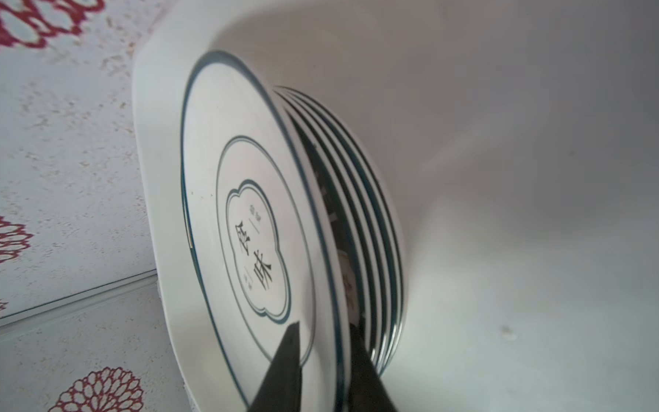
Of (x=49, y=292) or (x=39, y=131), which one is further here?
(x=49, y=292)

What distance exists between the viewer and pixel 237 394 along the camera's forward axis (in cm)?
20.2

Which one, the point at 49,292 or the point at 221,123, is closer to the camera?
the point at 221,123

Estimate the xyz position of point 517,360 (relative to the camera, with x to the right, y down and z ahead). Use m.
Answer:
(0.073, 0.056, 0.101)

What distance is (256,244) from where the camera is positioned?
0.461 feet

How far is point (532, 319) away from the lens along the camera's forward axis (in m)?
0.09

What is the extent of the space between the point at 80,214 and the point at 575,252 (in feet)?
1.67

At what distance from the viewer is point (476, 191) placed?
9.9 cm

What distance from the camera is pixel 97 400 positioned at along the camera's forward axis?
0.56 m

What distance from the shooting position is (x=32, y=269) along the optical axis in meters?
0.41

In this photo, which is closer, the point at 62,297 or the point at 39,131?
the point at 39,131

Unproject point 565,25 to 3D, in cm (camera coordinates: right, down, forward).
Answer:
(6.8, -4.9, 7.2)

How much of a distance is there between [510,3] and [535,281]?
0.283 feet

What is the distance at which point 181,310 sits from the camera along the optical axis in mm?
230

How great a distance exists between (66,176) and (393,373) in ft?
1.26

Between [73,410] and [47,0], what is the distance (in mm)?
771

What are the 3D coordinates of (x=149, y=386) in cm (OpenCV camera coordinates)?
(-46.1, 42.8, 62.6)

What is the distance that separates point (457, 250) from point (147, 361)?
83.8 cm

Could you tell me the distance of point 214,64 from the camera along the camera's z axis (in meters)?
0.10

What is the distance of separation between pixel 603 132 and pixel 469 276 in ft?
0.20

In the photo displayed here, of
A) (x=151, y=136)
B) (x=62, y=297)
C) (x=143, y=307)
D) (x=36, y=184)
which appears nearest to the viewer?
(x=151, y=136)

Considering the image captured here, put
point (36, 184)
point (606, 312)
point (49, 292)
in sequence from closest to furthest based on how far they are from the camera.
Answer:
point (606, 312) → point (36, 184) → point (49, 292)

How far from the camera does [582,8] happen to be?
69mm
